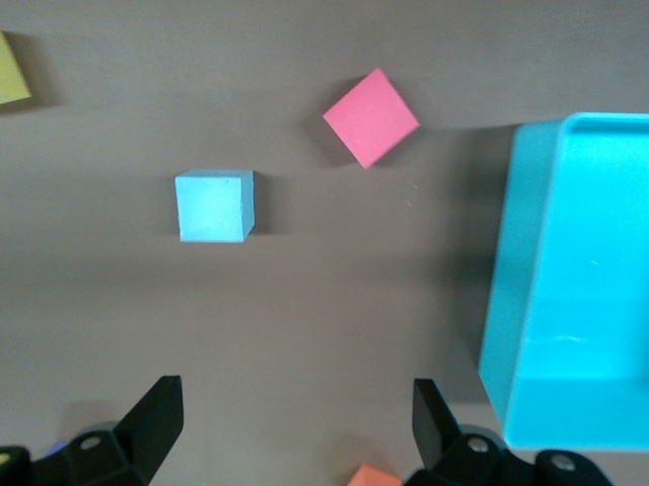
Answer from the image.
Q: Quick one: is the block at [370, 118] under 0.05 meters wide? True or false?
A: false
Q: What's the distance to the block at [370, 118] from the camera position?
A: roughly 0.337 meters
